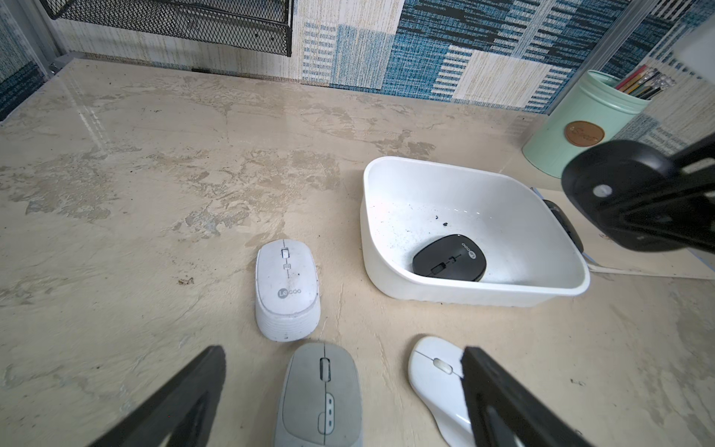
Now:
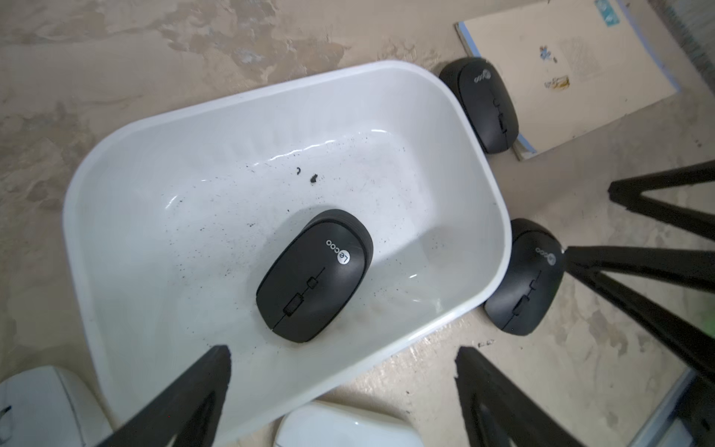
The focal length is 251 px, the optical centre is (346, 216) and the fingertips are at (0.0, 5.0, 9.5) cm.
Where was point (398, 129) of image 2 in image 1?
[497, 219]
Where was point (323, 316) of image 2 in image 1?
[461, 279]
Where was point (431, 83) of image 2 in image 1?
[525, 188]
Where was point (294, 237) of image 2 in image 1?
[439, 238]
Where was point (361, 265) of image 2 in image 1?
[482, 265]
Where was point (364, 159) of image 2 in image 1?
[475, 226]
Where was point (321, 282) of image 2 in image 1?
[458, 261]
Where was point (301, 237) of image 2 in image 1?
[445, 238]
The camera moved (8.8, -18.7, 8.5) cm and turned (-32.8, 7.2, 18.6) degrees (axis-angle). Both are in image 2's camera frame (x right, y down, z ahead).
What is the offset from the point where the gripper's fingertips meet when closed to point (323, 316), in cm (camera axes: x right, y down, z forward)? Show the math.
Match in image 1: (461, 279)
Lens distortion: small
With the camera's turn undone = (461, 279) rotated by (32.8, -7.2, -18.6) degrees = (420, 97)
Disparity in y = 97 − 316 = -219 px
Pixels from centre = 97 − 216 = -119 px
Depth = (focal length × move down − pixels from centre × move ahead) ÷ disparity = (251 × (-18.7) − (-119) × 8.5) ÷ (-219) = (-4693.7 − (-1011.5)) ÷ (-219) = -3682.2 ÷ (-219) = 16.8 cm
Right of the camera ≈ -1.5 cm
Down from the camera ≈ 6.3 cm
From the fingertips = (right, down, depth) − fingertips = (-1.5, 6.3, 16.8) − (0.0, 5.0, 9.5) = (-1.5, 1.3, 7.3) cm
Would the fingertips close on that exact spot? no
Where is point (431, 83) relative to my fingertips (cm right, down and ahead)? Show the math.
Match in image 1: (525, 188)
Lens distortion: small
With the camera's turn undone = (525, 188) rotated by (32.8, -7.2, -18.6) degrees = (484, -50)
Disparity in y = -50 − 83 = -133 px
Pixels from centre = -50 − 216 = -266 px
Depth = (focal length × move down − pixels from centre × move ahead) ÷ disparity = (251 × (-18.7) − (-266) × 8.5) ÷ (-133) = (-4693.7 − (-2261)) ÷ (-133) = -2432.7 ÷ (-133) = 18.3 cm
Right of the camera ≈ 6.2 cm
Down from the camera ≈ -9.1 cm
From the fingertips = (right, down, depth) − fingertips = (6.2, -9.1, 18.3) − (0.0, 5.0, 9.5) = (6.2, -14.1, 8.8) cm
Would the fingertips close on that exact spot? no
